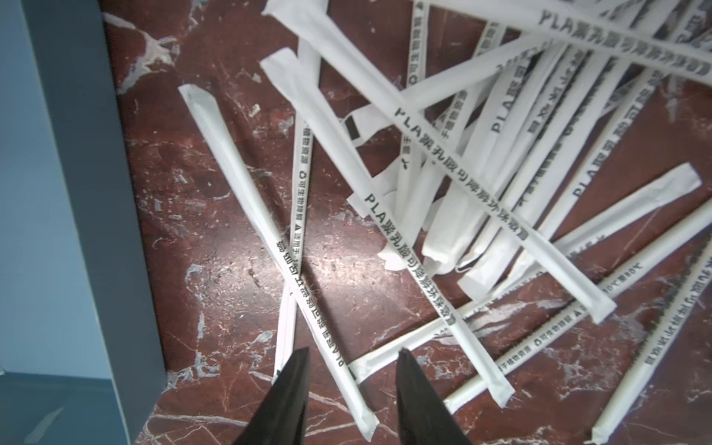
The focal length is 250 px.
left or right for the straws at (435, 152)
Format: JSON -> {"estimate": "right"}
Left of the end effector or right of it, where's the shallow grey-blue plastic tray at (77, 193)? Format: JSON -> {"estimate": "left"}
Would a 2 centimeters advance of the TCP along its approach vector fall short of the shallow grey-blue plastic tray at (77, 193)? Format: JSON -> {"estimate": true}
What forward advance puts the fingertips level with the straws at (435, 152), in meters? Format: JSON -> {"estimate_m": 0.060}
